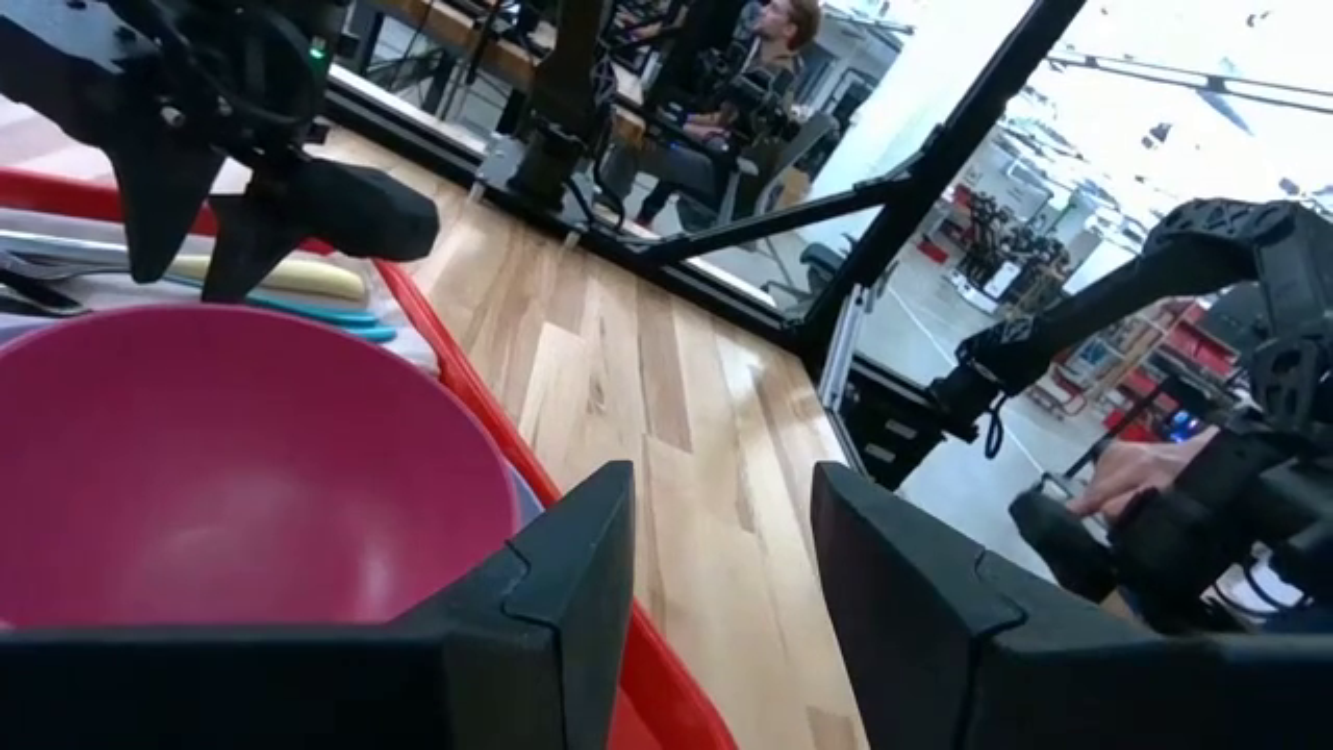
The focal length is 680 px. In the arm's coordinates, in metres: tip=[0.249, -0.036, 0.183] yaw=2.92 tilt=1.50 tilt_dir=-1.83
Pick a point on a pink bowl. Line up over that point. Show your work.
Pink bowl: at (257, 480)
Where the gripper would land: below the image
Offset right in the image: about -0.115 m
Offset up in the image: about 0.135 m
Image right, in the arm's axes = (cos(yaw), sin(yaw)) = (cos(2.92), sin(2.92)) = (-0.976, 0.220)
Image up, in the arm's axes = (-sin(yaw), cos(yaw)) = (-0.220, -0.976)
Move = offset right * image right + offset up * image up = -0.115 * (-0.976, 0.220) + 0.135 * (-0.220, -0.976) = (0.083, -0.157) m
Goal = tip + move = (0.249, -0.036) + (0.083, -0.157) = (0.332, -0.193) m
Distance to move = sqrt(0.083^2 + (-0.157)^2) = 0.178 m
Lined up before the move (within 0.02 m)? 0.178 >= 0.02, so no
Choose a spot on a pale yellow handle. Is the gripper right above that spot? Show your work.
Pale yellow handle: at (307, 278)
Where the gripper would land: below the image
Offset right in the image: about -0.174 m
Offset up in the image: about 0.285 m
Image right, in the arm's axes = (cos(yaw), sin(yaw)) = (cos(2.92), sin(2.92)) = (-0.976, 0.220)
Image up, in the arm's axes = (-sin(yaw), cos(yaw)) = (-0.220, -0.976)
Move = offset right * image right + offset up * image up = -0.174 * (-0.976, 0.220) + 0.285 * (-0.220, -0.976) = (0.107, -0.316) m
Goal = tip + move = (0.249, -0.036) + (0.107, -0.316) = (0.356, -0.352) m
Distance to move = sqrt(0.107^2 + (-0.316)^2) = 0.334 m
Lined up (within 0.02 m)? 0.334 >= 0.02, so no
